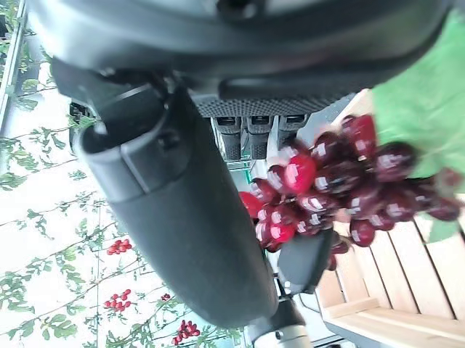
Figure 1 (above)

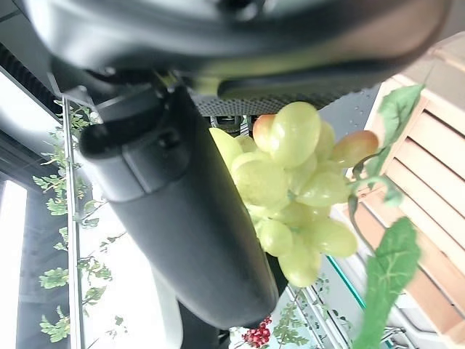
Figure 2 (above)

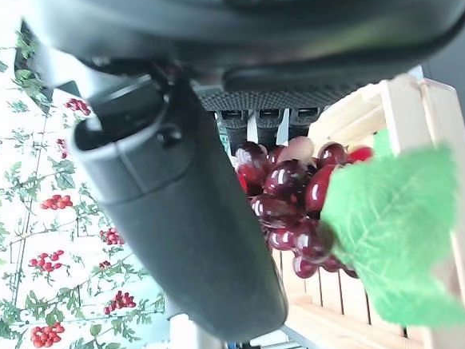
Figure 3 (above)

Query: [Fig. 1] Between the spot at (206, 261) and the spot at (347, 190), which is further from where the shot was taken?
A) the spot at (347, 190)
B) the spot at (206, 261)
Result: A
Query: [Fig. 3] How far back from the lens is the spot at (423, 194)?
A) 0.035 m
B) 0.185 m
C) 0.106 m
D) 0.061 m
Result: C
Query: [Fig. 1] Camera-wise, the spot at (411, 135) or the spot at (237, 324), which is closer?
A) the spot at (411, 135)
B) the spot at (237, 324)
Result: B
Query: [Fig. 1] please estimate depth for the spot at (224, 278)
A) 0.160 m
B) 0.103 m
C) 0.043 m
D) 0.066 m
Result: D
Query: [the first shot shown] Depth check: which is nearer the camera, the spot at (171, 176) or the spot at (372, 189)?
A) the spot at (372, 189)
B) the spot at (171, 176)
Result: B
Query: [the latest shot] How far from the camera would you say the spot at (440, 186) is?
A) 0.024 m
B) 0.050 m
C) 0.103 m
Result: C
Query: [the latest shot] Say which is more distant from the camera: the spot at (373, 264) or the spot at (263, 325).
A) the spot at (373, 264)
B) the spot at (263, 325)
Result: A
